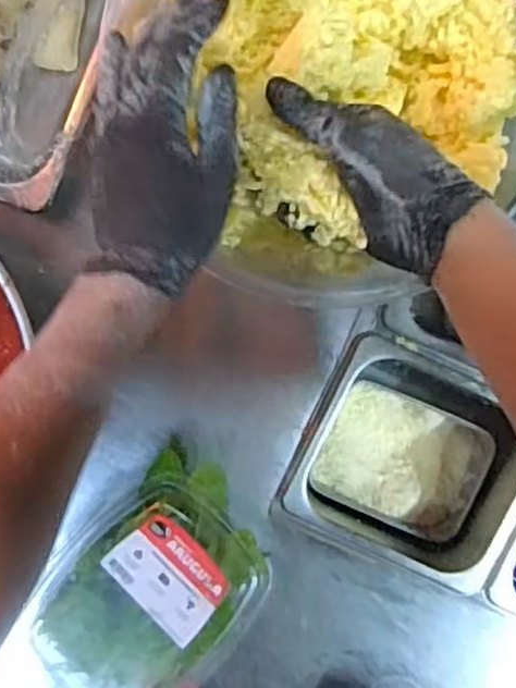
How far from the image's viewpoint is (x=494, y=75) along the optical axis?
0.523m

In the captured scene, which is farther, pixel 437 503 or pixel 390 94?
pixel 437 503

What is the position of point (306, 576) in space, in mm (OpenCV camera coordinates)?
(37, 185, 616)

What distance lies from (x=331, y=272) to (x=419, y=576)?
25.7 centimetres

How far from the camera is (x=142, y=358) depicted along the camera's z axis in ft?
2.003

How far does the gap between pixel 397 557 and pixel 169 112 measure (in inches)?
15.38

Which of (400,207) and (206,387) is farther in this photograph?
(206,387)

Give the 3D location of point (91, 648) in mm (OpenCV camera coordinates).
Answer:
(-128, 235, 575)

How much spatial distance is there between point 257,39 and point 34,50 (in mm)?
166

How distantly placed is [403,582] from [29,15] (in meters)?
0.514

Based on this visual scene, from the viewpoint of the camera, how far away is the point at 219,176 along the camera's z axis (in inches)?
16.73

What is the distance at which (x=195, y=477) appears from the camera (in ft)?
1.880

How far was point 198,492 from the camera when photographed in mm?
572

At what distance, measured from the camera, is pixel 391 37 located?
1.801 ft

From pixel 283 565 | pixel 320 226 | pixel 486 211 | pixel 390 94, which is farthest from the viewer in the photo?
pixel 283 565

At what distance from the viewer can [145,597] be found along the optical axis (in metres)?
0.549

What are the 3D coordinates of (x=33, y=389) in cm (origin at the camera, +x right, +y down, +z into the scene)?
(-11.5, 2.3, 37.8)

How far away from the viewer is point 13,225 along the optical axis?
0.593m

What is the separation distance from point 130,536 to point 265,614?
5.98 inches

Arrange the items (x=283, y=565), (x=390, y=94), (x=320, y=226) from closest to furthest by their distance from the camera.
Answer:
(x=320, y=226) < (x=390, y=94) < (x=283, y=565)

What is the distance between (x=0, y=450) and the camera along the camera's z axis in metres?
0.360

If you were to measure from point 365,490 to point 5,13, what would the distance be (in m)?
0.471
